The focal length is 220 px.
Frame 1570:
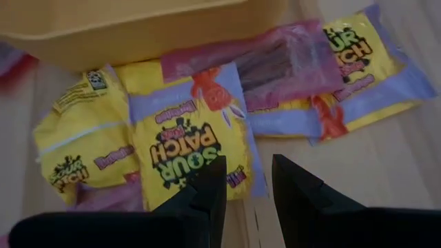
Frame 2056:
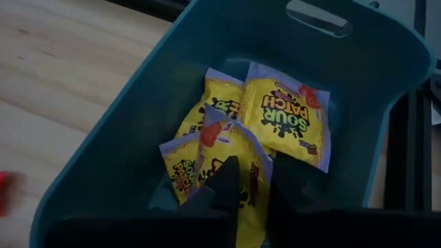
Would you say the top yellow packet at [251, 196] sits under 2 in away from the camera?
No.
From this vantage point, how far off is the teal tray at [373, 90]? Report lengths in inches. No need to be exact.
Seen from the camera, the teal tray at [373, 90] lies at a depth of 6 in.
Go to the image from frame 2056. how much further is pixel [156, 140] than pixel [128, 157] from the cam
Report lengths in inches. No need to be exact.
Depth-wise, pixel [156, 140] exceeds pixel [128, 157] by 1 in.
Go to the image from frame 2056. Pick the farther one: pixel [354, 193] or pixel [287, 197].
Comparing how far pixel [354, 193] and pixel [287, 197] are from the camera, the farther is pixel [354, 193].
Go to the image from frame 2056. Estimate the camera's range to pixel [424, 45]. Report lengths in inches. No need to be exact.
The distance between the lens and pixel [424, 45] is 5 in.
